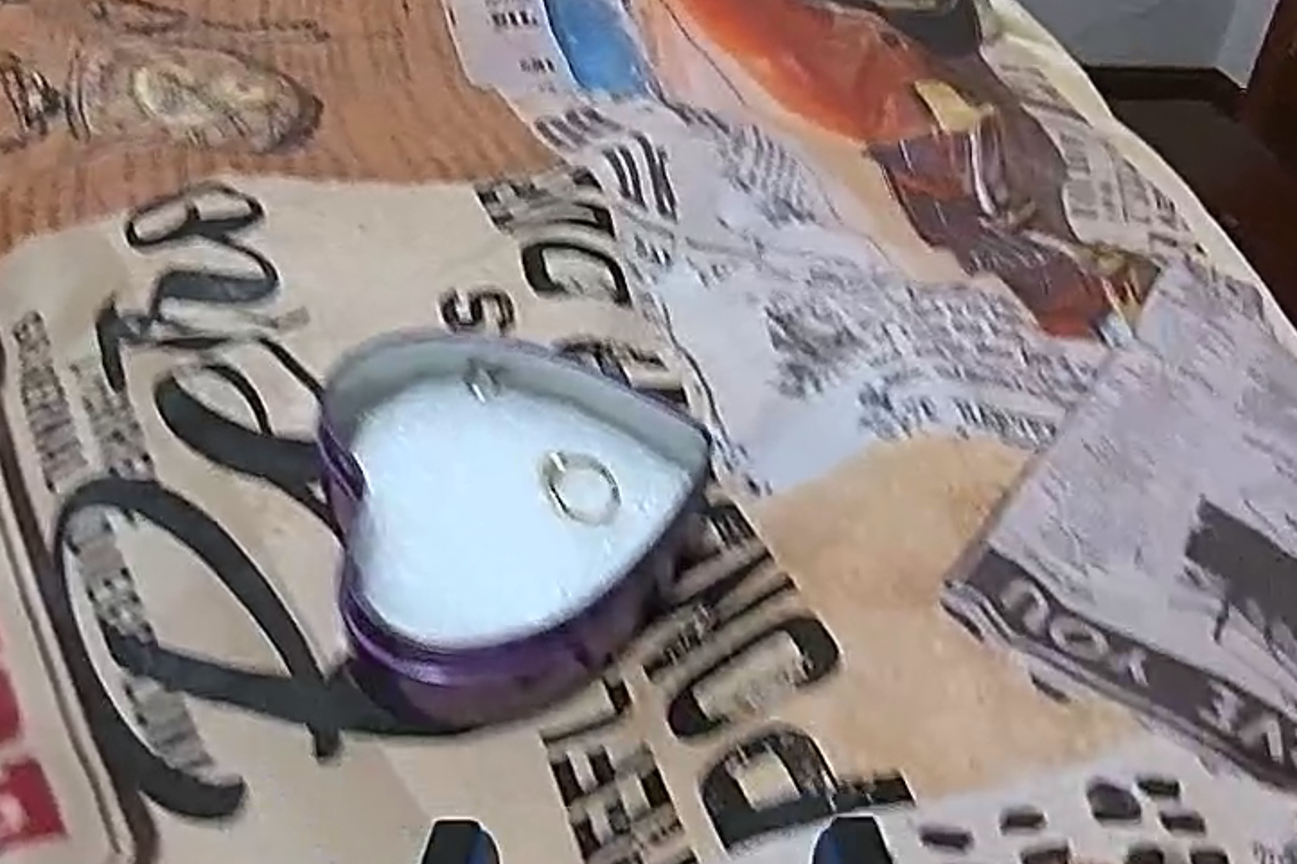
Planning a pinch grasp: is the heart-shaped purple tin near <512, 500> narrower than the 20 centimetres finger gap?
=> Yes
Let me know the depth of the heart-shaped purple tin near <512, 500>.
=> 0.276 metres
